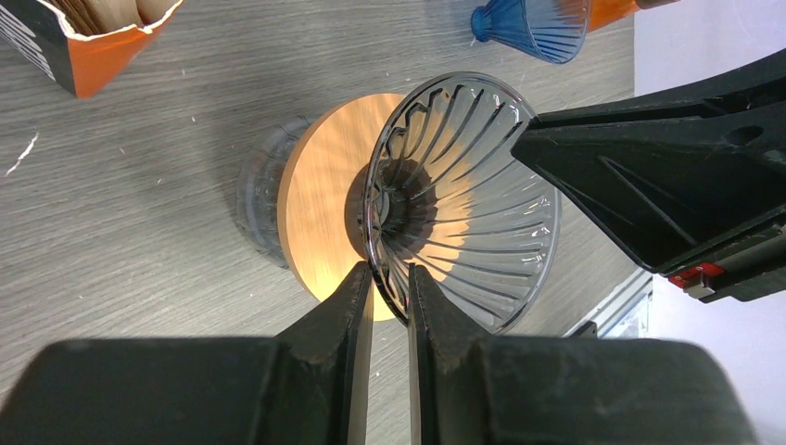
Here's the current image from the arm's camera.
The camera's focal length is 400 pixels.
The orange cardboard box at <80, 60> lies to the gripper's left.
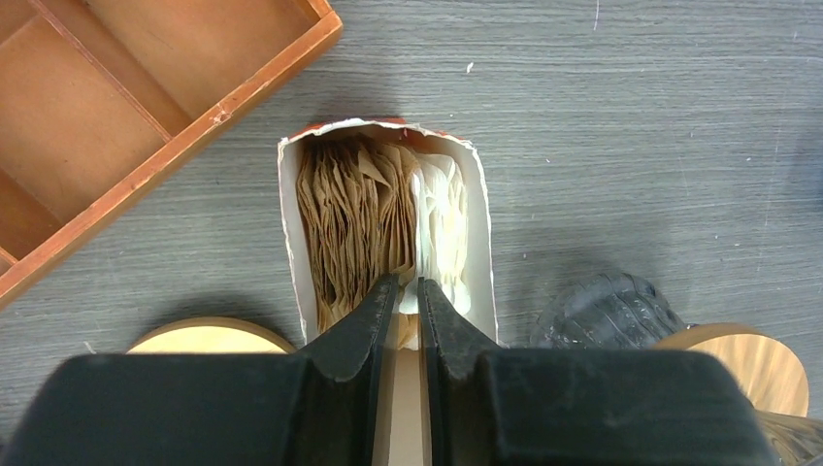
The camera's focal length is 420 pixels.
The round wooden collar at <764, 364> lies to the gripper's right.
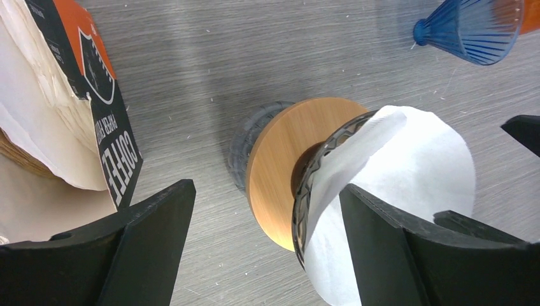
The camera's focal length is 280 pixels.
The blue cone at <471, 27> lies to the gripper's right.
